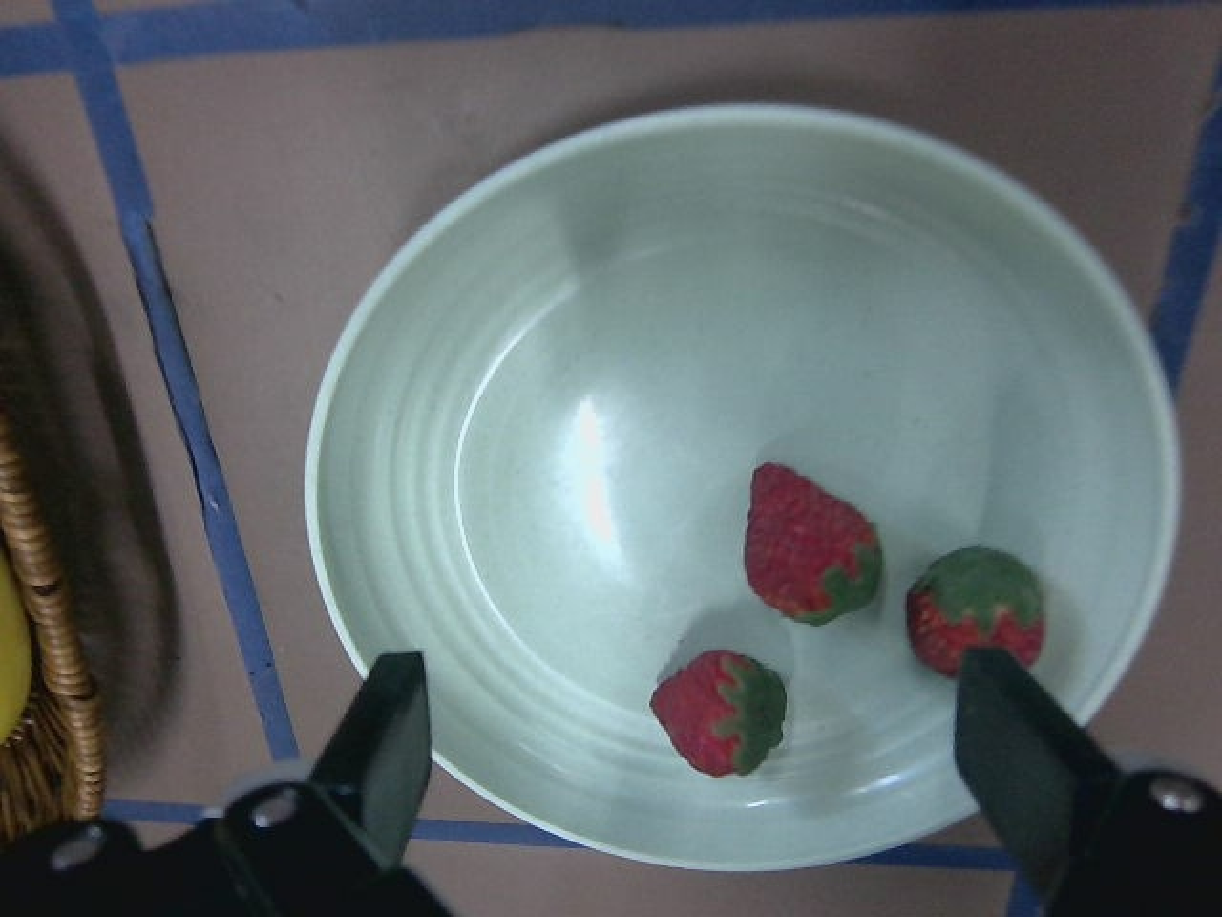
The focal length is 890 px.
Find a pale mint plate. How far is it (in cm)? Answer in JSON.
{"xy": [684, 297], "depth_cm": 19.6}
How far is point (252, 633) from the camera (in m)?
0.262
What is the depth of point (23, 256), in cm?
21.6
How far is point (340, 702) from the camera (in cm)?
27.1
